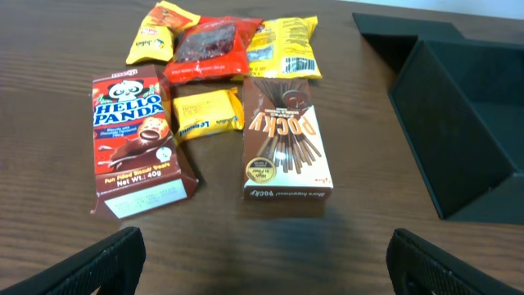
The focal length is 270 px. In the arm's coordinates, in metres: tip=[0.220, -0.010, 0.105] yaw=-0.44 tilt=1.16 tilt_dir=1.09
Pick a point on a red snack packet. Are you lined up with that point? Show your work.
Red snack packet: at (210, 57)
Where the gripper would land if lowered straight down: below the image
Error right in the image ≈ -0.055 m
Error up in the image ≈ 0.242 m
Image right, in the arm's axes = (cos(yaw), sin(yaw)) = (cos(-0.44), sin(-0.44)) = (0.905, -0.426)
Image up, in the arm's axes = (-sin(yaw), cos(yaw)) = (0.426, 0.905)
Move = error right * image right + error up * image up = -0.055 * (0.905, -0.426) + 0.242 * (0.426, 0.905) = (0.053, 0.242) m
Goal = tip + move = (0.220, -0.010) + (0.053, 0.242) = (0.273, 0.232) m
Distance to move = sqrt(0.053^2 + 0.242^2) = 0.248 m
Lined up (within 0.02 m)? 0.248 >= 0.02, so no
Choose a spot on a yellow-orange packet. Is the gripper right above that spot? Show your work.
Yellow-orange packet: at (168, 20)
Where the gripper would land if lowered straight down: below the image
Error right in the image ≈ -0.125 m
Error up in the image ≈ 0.333 m
Image right, in the arm's axes = (cos(yaw), sin(yaw)) = (cos(-0.44), sin(-0.44)) = (0.905, -0.426)
Image up, in the arm's axes = (-sin(yaw), cos(yaw)) = (0.426, 0.905)
Move = error right * image right + error up * image up = -0.125 * (0.905, -0.426) + 0.333 * (0.426, 0.905) = (0.029, 0.355) m
Goal = tip + move = (0.220, -0.010) + (0.029, 0.355) = (0.249, 0.345) m
Distance to move = sqrt(0.029^2 + 0.355^2) = 0.356 m
Lined up (within 0.02 m)? 0.356 >= 0.02, so no
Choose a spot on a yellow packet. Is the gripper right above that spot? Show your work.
Yellow packet: at (208, 111)
Where the gripper would land if lowered straight down: below the image
Error right in the image ≈ -0.046 m
Error up in the image ≈ 0.162 m
Image right, in the arm's axes = (cos(yaw), sin(yaw)) = (cos(-0.44), sin(-0.44)) = (0.905, -0.426)
Image up, in the arm's axes = (-sin(yaw), cos(yaw)) = (0.426, 0.905)
Move = error right * image right + error up * image up = -0.046 * (0.905, -0.426) + 0.162 * (0.426, 0.905) = (0.027, 0.166) m
Goal = tip + move = (0.220, -0.010) + (0.027, 0.166) = (0.247, 0.156) m
Distance to move = sqrt(0.027^2 + 0.166^2) = 0.168 m
Lined up (within 0.02 m)? 0.168 >= 0.02, so no
